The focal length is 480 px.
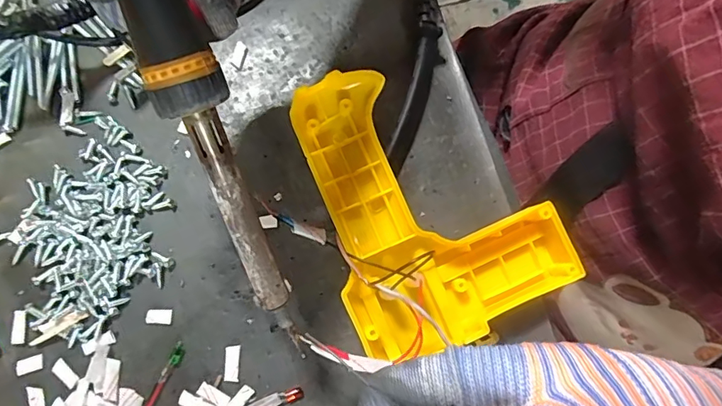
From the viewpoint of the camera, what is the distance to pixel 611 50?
12.85 inches

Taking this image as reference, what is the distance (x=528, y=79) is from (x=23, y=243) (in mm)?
379

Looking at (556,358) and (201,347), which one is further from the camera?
(201,347)

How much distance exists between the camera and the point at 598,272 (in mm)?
352

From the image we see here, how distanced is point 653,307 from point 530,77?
202 millimetres

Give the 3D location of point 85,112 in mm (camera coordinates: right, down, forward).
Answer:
(-166, -54, 286)

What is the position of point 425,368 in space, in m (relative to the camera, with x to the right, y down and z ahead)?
(0.023, 0.059, 0.170)

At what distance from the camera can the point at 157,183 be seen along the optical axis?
0.276m

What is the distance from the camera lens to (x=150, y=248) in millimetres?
267

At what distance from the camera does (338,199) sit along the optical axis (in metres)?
0.241

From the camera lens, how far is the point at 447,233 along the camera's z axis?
0.274 m

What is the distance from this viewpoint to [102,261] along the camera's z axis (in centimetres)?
26.1

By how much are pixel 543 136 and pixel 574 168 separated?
47 millimetres

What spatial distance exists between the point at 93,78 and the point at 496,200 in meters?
0.256

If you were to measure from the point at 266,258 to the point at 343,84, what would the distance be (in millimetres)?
107

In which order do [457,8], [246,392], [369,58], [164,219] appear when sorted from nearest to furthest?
[246,392], [164,219], [369,58], [457,8]

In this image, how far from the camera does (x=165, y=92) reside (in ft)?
0.490

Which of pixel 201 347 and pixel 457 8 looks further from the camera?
pixel 457 8

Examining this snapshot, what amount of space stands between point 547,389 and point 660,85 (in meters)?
0.166

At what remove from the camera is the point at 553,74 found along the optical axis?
378mm

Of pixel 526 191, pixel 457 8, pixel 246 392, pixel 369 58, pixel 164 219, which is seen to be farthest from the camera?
pixel 457 8

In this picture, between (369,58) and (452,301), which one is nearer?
(452,301)

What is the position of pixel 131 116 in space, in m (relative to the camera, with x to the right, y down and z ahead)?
(-0.139, -0.052, 0.288)
